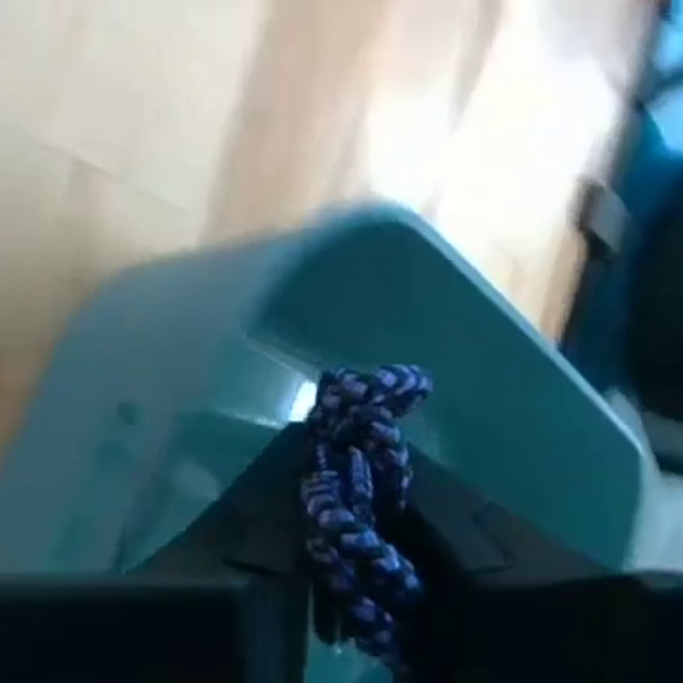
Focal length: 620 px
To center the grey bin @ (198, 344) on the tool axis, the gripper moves 23 mm to the left and 23 mm up.
